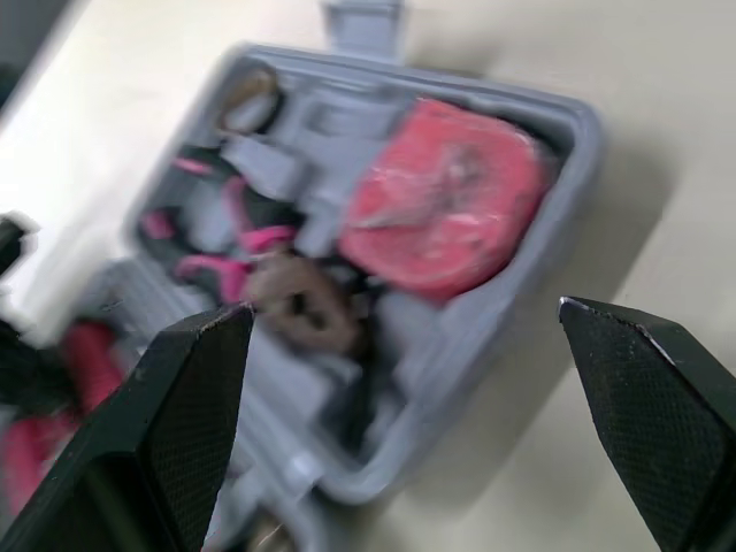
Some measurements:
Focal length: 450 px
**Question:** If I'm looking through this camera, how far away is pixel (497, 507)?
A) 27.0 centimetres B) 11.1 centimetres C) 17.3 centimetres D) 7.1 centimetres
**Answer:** B) 11.1 centimetres

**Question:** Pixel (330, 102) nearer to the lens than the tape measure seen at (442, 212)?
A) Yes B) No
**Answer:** B) No

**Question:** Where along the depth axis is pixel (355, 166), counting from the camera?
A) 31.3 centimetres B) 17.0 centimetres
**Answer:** B) 17.0 centimetres

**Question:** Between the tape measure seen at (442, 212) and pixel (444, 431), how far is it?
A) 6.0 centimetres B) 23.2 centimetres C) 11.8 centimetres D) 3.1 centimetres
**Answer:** A) 6.0 centimetres

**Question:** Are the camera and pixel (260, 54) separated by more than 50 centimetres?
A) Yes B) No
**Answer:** B) No

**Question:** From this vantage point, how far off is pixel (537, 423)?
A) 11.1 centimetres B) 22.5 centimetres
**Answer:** A) 11.1 centimetres

